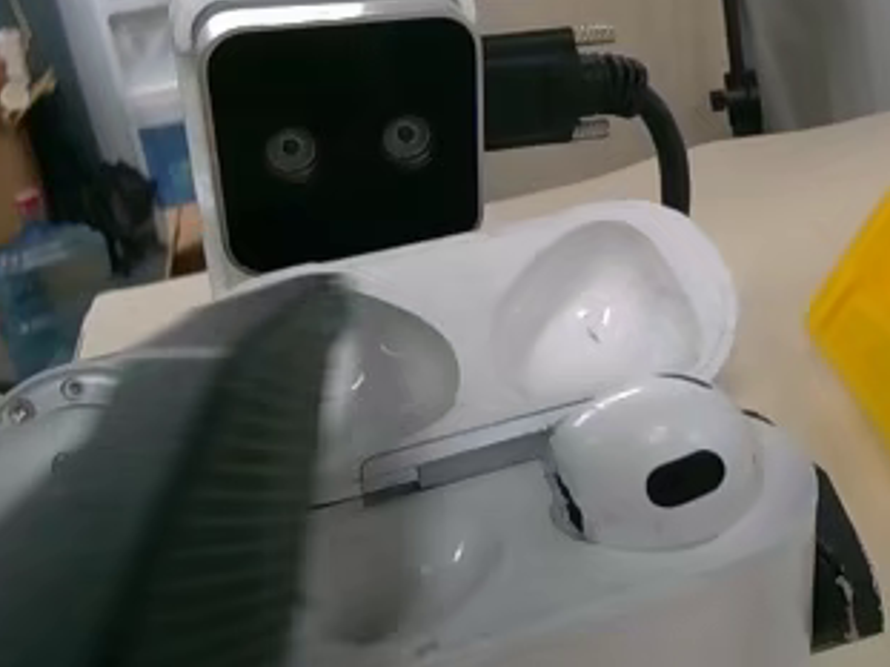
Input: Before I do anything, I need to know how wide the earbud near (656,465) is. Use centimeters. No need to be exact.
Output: I'd estimate 2 cm.
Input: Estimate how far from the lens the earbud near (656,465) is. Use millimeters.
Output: About 98 mm.
